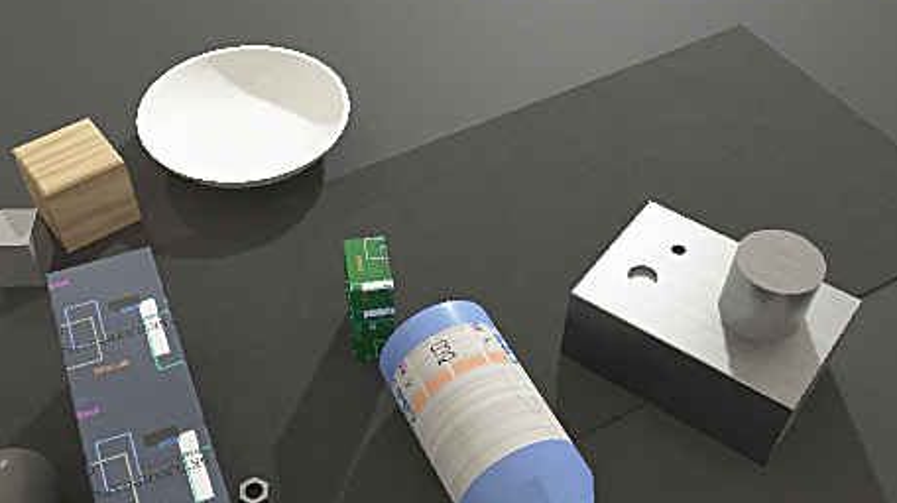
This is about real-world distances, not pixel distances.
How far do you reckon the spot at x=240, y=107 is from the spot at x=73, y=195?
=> Roughly 5.5 inches
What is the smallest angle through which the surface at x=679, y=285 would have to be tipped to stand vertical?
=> Roughly 90°
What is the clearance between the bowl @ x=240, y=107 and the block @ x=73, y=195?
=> Roughly 0.8 inches
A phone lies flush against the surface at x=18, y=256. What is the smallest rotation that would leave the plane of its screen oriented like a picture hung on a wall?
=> Roughly 1°
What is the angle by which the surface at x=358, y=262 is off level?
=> Roughly 0°
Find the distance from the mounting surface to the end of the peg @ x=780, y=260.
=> Roughly 1.3 inches
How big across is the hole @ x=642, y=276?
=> Roughly 0.6 inches
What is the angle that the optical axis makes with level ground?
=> Roughly 47°
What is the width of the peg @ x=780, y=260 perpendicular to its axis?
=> Roughly 1.5 inches
